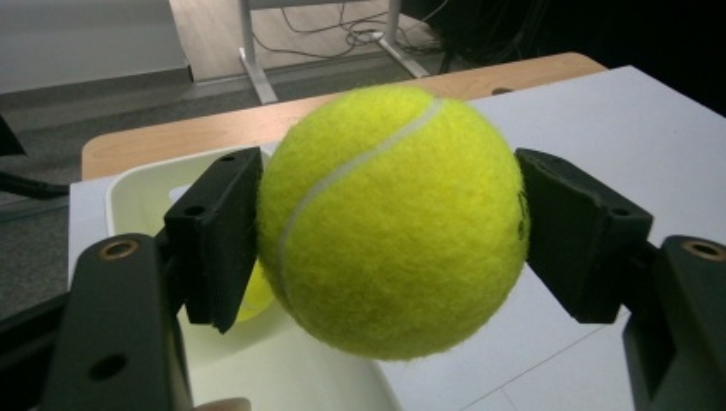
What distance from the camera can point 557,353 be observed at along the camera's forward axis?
0.264 metres

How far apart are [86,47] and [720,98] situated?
7.077 feet

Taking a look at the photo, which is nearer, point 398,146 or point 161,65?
point 398,146

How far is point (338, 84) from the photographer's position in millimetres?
1743

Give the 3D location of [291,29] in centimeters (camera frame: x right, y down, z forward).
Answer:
(-38.9, -98.5, 207.9)

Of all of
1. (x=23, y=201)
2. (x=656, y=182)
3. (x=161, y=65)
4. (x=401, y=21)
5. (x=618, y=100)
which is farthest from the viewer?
(x=401, y=21)

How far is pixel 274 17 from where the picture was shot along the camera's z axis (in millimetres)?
2156

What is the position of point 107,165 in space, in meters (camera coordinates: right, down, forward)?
(-0.265, -0.041, 0.384)

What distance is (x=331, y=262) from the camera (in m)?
0.079

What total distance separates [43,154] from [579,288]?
1.654 metres

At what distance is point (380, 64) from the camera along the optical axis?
75.75 inches

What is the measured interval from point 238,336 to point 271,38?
202.0 centimetres

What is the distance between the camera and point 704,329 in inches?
2.09

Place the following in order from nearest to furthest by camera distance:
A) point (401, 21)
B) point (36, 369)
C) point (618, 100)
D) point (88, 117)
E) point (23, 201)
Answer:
point (36, 369) → point (618, 100) → point (23, 201) → point (88, 117) → point (401, 21)

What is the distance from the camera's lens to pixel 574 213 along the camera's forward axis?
0.273 ft

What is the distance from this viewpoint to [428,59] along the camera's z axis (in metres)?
2.000

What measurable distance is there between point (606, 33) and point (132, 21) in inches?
69.33

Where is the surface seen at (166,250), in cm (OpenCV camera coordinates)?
(-4.0, 1.0, 7.7)

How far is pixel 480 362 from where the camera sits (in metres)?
0.254

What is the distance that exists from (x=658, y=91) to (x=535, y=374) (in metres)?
0.538

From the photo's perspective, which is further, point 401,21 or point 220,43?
point 401,21

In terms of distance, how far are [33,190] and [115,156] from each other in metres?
0.995
